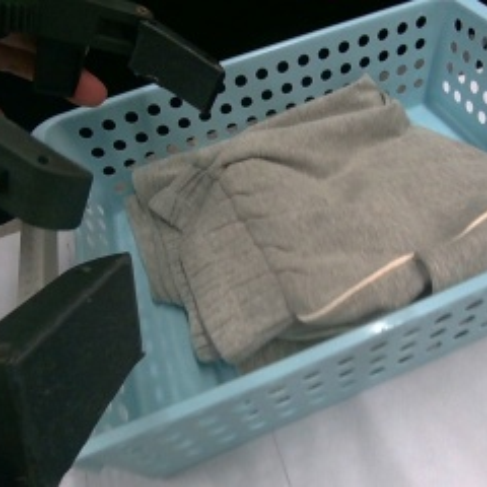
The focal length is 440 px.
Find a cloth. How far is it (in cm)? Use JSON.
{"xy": [321, 218], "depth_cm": 22.5}
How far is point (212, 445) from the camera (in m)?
0.194
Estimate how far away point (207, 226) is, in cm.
24.7
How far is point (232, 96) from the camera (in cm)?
29.1
